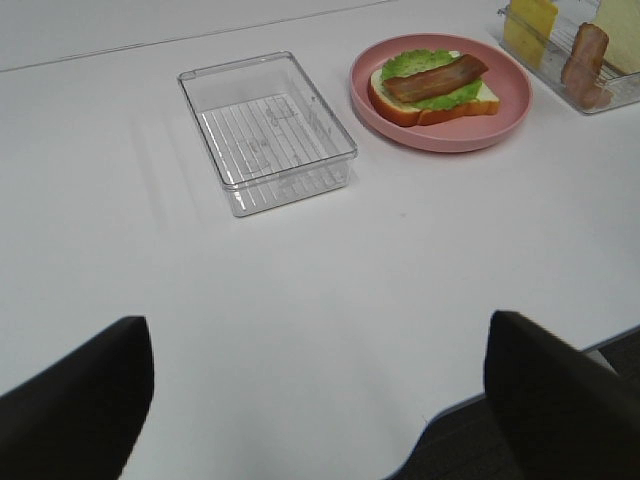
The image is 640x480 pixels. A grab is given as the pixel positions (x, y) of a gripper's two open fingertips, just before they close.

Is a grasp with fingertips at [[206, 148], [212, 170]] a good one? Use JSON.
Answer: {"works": false, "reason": "too_narrow"}

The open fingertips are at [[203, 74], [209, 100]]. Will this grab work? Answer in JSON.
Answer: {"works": false, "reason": "off_balance"}

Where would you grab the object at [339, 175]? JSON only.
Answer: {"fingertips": [[296, 128], [335, 104]]}

